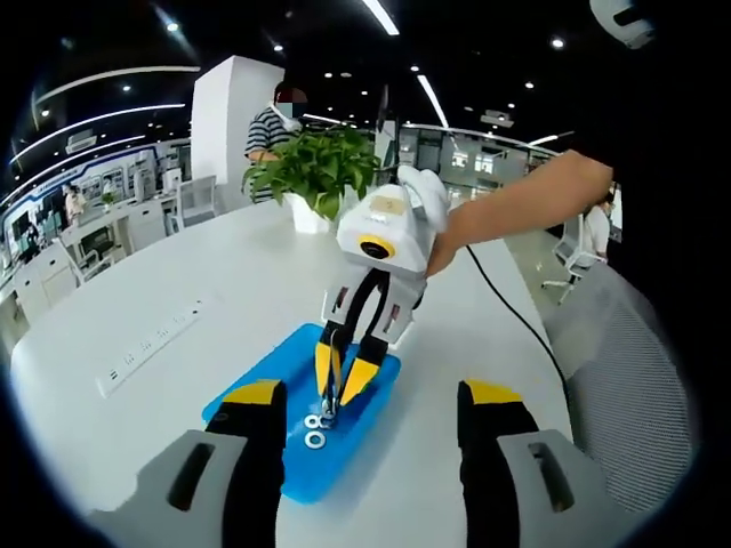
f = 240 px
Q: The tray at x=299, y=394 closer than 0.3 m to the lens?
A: Yes
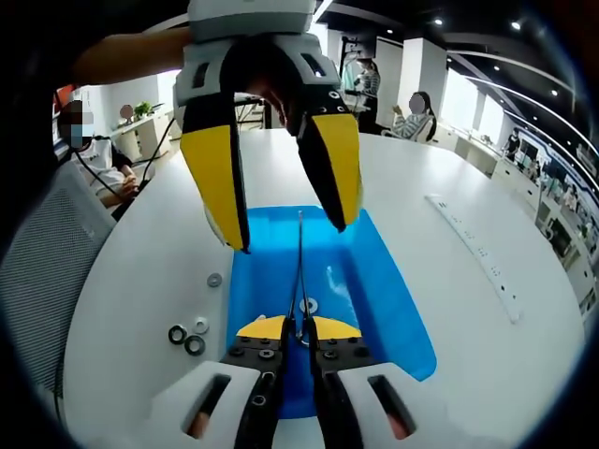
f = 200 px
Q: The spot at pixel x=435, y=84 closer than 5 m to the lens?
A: Yes
